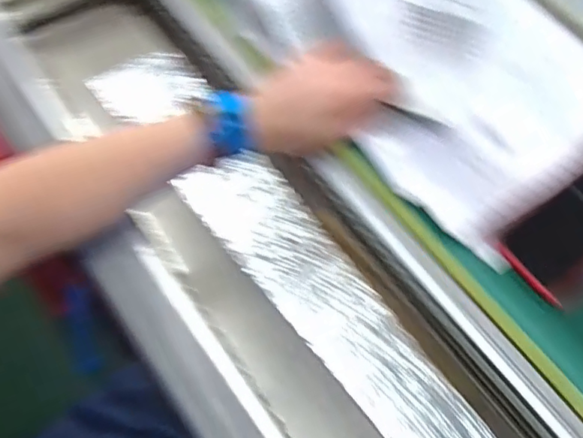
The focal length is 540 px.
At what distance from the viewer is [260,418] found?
1.183ft

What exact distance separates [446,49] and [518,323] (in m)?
0.257

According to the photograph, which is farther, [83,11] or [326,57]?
[83,11]

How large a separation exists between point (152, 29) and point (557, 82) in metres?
0.481

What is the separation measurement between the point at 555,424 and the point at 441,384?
115 millimetres

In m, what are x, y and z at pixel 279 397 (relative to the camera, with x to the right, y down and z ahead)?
(-0.010, 0.161, 0.491)

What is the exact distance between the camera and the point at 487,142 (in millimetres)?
448

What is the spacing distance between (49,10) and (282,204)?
0.374 meters

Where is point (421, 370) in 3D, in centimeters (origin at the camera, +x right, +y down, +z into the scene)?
(11.7, 13.6, 47.3)

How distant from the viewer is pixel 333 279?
519 mm

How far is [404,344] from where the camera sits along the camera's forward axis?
48.6 centimetres

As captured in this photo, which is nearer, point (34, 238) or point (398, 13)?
point (34, 238)

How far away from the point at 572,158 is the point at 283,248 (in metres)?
0.273

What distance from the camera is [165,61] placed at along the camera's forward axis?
2.127ft

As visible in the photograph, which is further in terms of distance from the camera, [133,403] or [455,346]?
[133,403]

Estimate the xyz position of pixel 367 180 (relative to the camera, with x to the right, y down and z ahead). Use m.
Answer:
(0.063, -0.032, 0.442)

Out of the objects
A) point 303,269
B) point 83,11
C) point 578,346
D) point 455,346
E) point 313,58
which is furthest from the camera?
point 83,11

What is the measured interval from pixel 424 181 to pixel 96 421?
364mm

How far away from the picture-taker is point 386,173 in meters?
0.437

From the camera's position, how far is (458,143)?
17.47 inches

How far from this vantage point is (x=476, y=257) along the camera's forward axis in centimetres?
40.8

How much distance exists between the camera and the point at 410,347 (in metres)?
0.484

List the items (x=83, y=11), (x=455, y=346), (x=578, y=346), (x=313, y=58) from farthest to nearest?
(x=83, y=11)
(x=313, y=58)
(x=455, y=346)
(x=578, y=346)
